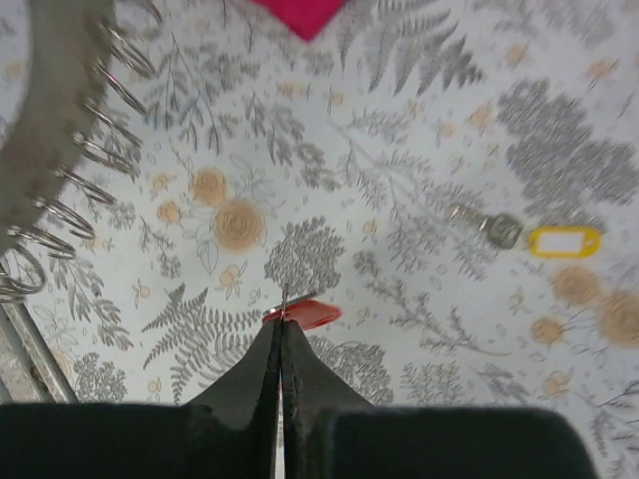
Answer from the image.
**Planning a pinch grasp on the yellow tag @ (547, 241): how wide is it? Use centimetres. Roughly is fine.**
2 cm

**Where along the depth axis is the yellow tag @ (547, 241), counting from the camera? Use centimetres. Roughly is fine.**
31 cm

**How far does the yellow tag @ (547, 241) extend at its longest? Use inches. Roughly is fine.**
2 in

